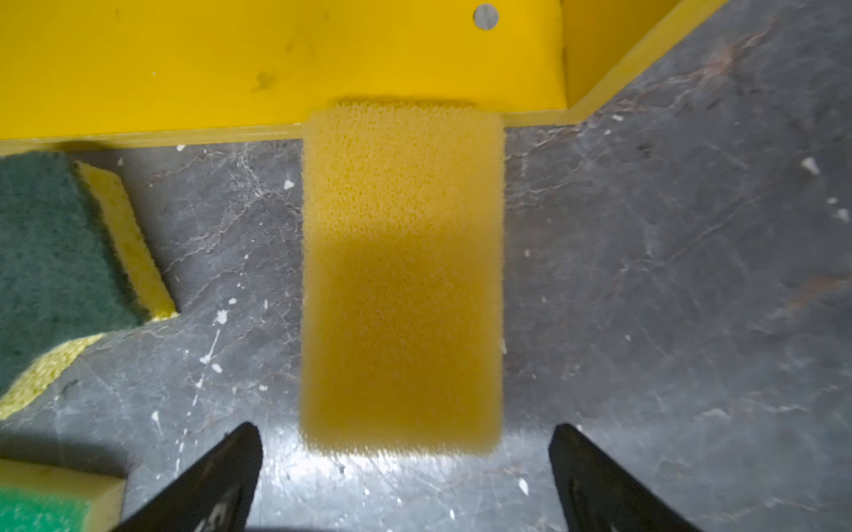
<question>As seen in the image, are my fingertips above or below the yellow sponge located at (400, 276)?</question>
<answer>below</answer>
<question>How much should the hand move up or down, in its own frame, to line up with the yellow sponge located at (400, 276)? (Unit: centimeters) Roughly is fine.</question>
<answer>up 4 cm</answer>
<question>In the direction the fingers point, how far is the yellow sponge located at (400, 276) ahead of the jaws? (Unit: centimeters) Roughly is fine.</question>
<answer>approx. 3 cm</answer>
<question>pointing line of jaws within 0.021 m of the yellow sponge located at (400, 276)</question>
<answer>no</answer>
